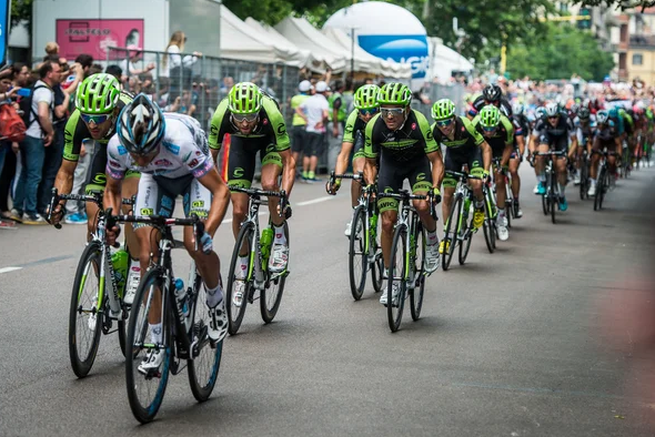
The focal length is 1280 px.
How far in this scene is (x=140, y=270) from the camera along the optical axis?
309 inches

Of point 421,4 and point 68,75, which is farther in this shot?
point 421,4

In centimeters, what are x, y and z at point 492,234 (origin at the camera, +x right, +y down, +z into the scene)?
(193, 19, 1502)

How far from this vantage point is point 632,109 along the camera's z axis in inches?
1343

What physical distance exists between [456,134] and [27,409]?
25.0 ft

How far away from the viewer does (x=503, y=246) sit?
51.5 feet

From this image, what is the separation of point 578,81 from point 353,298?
49.0 meters

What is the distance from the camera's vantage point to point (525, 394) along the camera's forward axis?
754 centimetres

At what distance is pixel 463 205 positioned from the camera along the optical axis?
13.3 m

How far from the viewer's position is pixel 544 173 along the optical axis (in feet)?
63.3

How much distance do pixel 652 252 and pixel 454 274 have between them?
13.1 ft

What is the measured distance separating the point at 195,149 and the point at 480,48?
57890 millimetres

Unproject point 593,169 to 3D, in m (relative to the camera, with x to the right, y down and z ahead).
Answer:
(4.83, -0.90, 23.33)

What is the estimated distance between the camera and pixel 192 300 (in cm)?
692

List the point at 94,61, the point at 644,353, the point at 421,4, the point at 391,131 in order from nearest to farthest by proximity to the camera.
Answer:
the point at 644,353, the point at 391,131, the point at 94,61, the point at 421,4

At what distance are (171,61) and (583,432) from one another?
51.6ft

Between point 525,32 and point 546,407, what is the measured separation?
56311 mm

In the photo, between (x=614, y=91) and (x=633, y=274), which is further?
(x=614, y=91)

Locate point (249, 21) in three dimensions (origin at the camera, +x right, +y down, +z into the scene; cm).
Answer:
(-173, -437, 2846)

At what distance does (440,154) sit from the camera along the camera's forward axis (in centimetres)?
1056

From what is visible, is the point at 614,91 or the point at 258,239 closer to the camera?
the point at 258,239

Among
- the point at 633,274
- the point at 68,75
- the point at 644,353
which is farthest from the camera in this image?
the point at 68,75

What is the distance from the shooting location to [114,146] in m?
7.53
